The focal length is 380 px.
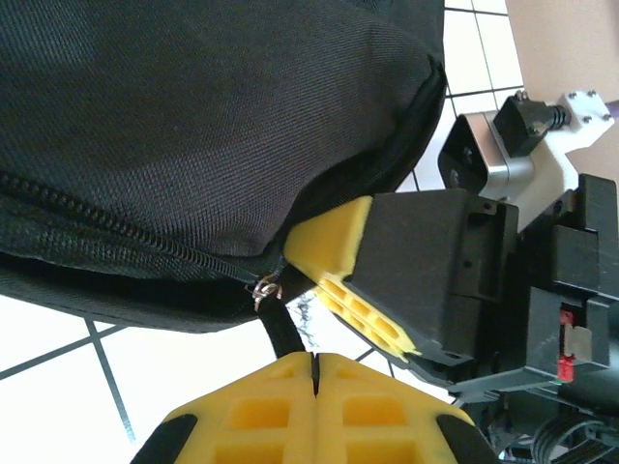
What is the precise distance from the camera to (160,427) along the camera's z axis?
0.06 meters

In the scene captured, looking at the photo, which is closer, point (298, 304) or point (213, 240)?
point (213, 240)

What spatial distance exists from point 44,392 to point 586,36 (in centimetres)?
72.2

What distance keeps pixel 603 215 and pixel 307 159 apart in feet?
0.30

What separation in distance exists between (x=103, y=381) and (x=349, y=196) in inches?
6.52

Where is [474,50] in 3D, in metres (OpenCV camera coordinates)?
(0.205, -0.226, 0.466)

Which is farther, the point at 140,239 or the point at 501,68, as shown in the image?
the point at 501,68

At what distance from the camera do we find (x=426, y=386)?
13.98 inches

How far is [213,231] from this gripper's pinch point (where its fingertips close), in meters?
0.05

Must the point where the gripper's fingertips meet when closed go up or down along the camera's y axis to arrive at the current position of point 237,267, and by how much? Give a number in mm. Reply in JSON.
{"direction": "up", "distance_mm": 24}

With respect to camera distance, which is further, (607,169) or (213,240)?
(607,169)

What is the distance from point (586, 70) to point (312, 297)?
1.800ft

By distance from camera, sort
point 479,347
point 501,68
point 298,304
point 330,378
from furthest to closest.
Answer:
point 501,68
point 298,304
point 479,347
point 330,378

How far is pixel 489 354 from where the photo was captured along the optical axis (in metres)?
0.12

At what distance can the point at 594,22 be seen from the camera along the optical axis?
524 millimetres

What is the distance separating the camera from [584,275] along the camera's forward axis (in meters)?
0.10

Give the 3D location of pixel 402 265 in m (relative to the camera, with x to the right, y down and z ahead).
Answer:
(0.032, 0.011, 0.131)

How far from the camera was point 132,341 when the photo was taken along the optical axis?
215 millimetres

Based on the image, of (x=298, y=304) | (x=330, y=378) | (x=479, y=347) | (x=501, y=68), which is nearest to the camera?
(x=330, y=378)

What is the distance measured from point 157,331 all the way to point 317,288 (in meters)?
0.12

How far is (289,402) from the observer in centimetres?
7.0

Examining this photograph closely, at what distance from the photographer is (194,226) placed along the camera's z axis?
0.10 meters

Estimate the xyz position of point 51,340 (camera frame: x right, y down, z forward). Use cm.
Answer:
(-13.1, 5.4, 19.3)

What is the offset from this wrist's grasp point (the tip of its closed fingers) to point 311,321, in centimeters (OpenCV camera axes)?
(0.2, 3.2, 19.5)

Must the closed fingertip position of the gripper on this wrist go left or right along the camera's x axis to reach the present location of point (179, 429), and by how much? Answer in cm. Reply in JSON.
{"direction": "left", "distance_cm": 2.2}

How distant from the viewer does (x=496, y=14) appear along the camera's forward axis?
0.51 m

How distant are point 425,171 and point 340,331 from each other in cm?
18.6
